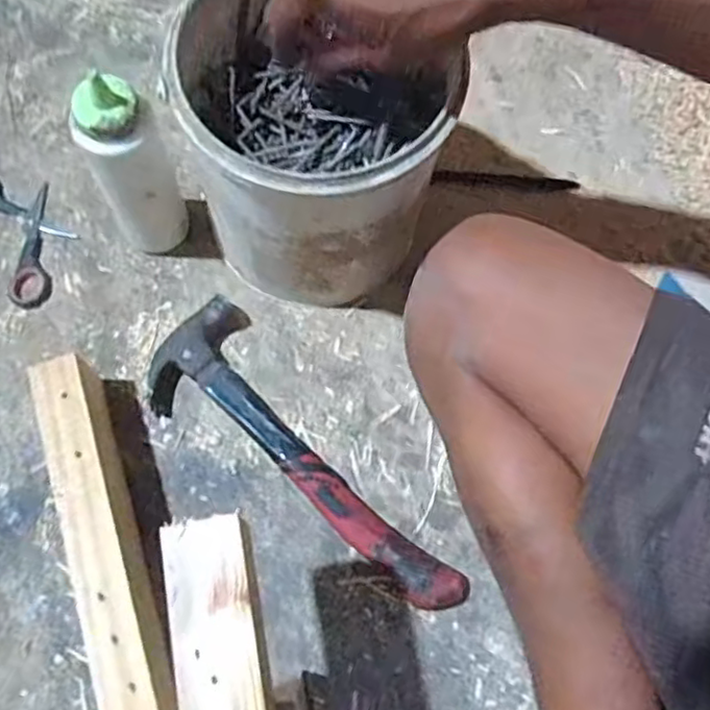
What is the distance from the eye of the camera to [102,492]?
0.446m

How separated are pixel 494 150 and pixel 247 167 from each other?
0.305 metres

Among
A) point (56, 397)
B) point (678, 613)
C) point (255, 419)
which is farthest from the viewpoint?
point (255, 419)

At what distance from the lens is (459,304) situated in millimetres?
444

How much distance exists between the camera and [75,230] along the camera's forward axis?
56.9 centimetres

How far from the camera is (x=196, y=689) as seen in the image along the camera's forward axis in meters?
0.285

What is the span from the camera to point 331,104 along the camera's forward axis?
45.5 cm

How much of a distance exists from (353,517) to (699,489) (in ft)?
0.727

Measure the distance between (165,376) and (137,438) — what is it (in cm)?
5.2

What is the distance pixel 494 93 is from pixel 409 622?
46.1 centimetres

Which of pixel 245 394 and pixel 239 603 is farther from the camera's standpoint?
pixel 245 394

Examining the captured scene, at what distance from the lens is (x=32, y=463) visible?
506mm

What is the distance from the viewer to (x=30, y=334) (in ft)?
1.760

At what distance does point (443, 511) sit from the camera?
1.683 ft

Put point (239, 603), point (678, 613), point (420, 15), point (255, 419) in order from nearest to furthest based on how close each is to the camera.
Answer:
point (239, 603) → point (420, 15) → point (678, 613) → point (255, 419)

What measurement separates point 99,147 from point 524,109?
1.263 feet

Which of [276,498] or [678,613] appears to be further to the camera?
[276,498]

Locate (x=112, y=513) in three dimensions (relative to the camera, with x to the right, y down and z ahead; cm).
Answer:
(-16.1, 10.5, 44.3)

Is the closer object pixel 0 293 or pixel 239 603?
pixel 239 603

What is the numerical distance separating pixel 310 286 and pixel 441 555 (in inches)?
8.83

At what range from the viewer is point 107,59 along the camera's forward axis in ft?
2.053

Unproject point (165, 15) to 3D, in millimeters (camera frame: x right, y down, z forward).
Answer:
(-180, -322, 645)

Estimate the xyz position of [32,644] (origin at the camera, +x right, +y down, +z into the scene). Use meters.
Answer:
(-0.226, 0.203, 0.464)
